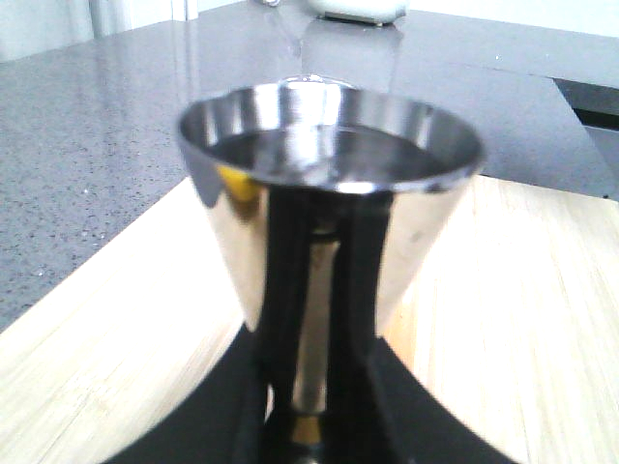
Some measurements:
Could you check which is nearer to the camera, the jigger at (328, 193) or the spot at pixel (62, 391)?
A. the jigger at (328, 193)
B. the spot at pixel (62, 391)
A.
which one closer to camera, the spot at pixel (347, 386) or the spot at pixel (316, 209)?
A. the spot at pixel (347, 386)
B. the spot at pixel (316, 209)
B.
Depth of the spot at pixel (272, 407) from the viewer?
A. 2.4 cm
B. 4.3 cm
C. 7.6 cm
C.
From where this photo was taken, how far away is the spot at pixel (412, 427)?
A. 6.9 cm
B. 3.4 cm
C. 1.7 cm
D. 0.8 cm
A.
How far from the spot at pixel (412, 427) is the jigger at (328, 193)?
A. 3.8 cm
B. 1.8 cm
A.
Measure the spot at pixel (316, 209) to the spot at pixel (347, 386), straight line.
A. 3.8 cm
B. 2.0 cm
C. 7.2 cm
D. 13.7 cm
A.
